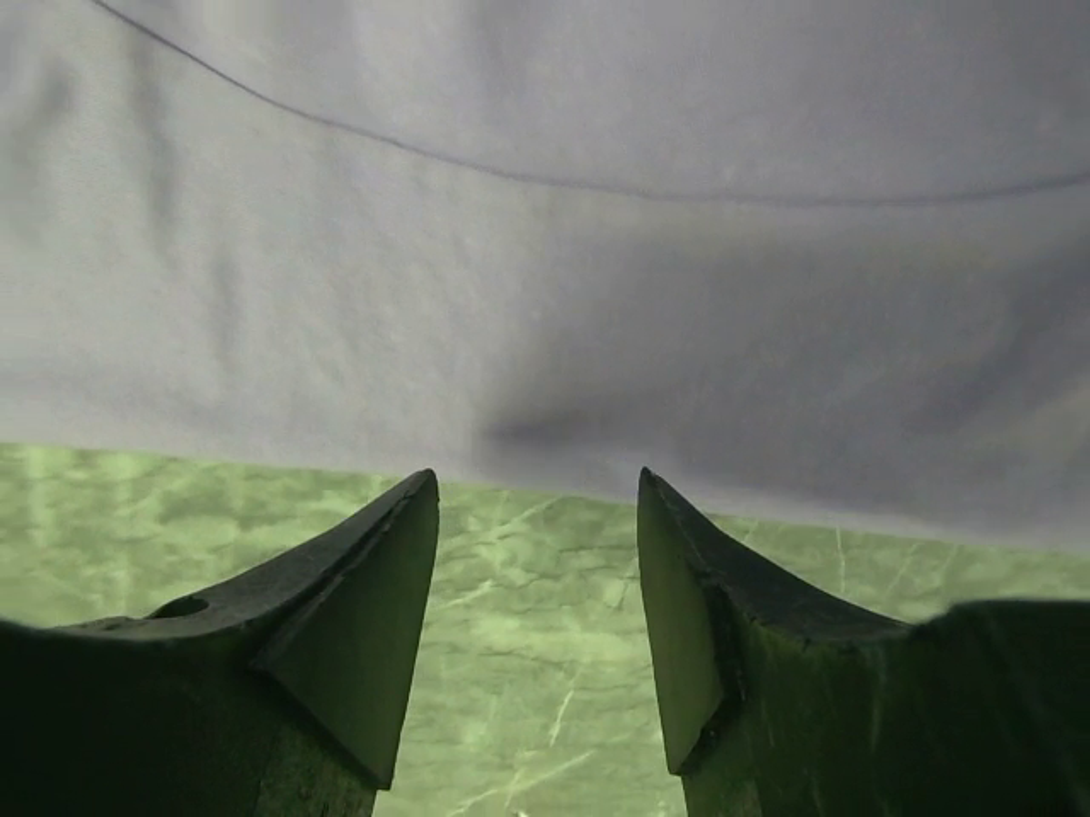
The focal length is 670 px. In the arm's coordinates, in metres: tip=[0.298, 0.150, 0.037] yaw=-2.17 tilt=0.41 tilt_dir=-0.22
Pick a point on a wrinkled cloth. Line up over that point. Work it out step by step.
Wrinkled cloth: pixel (755, 251)
Where the gripper would land: (552, 435)
Offset right in the image ≈ 0.044 m
Offset up in the image ≈ 0.049 m
Image right, in the arm's axes = (cos(yaw), sin(yaw)) = (cos(-2.17), sin(-2.17)) = (-0.564, -0.826)
Image up, in the arm's axes = (-sin(yaw), cos(yaw)) = (0.826, -0.564)
Move = offset right × image right + offset up × image up = 0.044 × (-0.564, -0.826) + 0.049 × (0.826, -0.564) = (0.016, -0.064) m
Target = tip + move = (0.298, 0.150) + (0.016, -0.064) = (0.314, 0.086) m
Length of the move = √(0.016² + (-0.064)²) = 0.066 m
Lined up before the move (within 0.02 m)? 0.066 ≥ 0.02, so no
